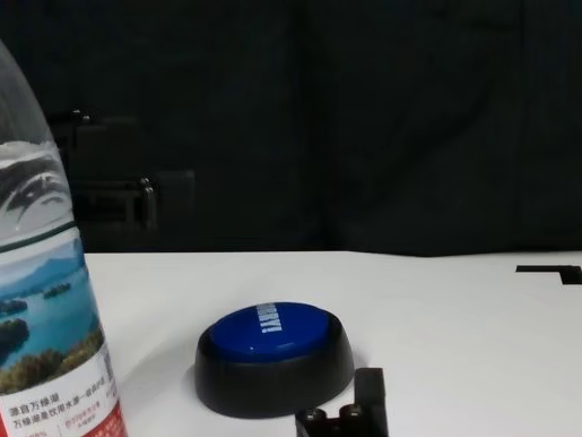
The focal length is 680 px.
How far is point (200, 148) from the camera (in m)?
0.585
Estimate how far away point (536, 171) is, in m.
0.524
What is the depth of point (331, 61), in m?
0.540
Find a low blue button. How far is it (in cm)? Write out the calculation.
Pixel: (267, 333)
Opposite edges: (210, 332), (328, 332)
Apparent size = 328 - 210 = 118 px
Physical size ≈ 6.4 cm
Distance from the camera = focal length × physical size / apparent size = 680 × 6.4 / 118 = 36.9 cm
